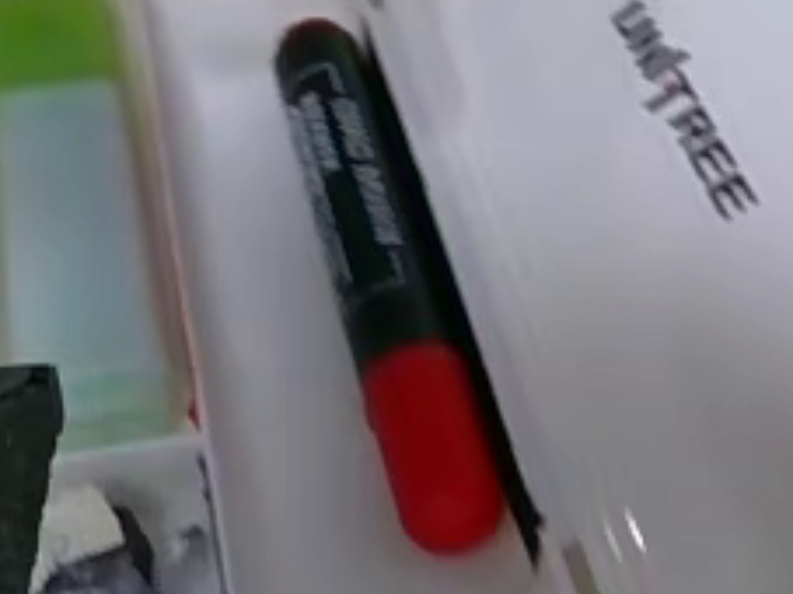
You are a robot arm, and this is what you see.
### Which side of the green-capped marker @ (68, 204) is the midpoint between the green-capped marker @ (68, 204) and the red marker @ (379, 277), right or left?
right

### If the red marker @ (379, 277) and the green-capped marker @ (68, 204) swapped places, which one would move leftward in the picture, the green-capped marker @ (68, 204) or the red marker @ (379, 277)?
the red marker

